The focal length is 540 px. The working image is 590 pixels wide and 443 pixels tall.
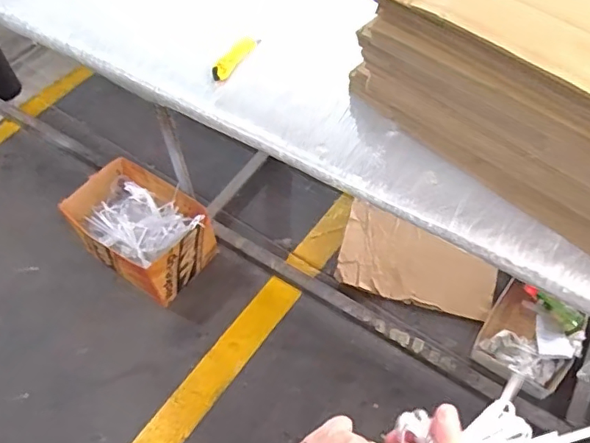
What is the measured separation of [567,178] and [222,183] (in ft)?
3.976

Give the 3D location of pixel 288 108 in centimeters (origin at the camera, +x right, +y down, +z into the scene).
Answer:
(-1.3, -21.3, 101.3)

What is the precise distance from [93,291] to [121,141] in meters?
0.511

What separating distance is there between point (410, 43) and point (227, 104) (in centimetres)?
40.4

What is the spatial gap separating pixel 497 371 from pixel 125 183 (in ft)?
3.935

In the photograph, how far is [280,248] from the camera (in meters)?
1.714

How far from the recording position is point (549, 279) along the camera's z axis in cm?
81.8

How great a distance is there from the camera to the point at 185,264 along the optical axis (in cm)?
155.5

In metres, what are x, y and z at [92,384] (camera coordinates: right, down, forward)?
(-0.560, 0.451, 1.486)

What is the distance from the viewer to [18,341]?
157.2 centimetres

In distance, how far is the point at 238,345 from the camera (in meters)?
1.525

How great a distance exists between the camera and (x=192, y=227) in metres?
1.480

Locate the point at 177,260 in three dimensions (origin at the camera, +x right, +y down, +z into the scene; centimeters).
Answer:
(-33.1, 10.9, 150.9)

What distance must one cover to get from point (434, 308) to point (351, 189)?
755mm

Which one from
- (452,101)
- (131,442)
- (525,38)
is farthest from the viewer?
(131,442)

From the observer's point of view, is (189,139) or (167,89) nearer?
(167,89)

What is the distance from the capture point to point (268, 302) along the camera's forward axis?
1589mm

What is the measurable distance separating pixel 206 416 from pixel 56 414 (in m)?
0.403

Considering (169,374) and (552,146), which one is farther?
(169,374)

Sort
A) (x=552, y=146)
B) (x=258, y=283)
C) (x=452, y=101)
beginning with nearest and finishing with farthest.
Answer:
(x=552, y=146)
(x=452, y=101)
(x=258, y=283)

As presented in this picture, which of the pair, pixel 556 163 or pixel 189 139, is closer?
pixel 556 163

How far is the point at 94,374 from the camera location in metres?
1.499

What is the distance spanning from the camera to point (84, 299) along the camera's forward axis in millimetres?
1623
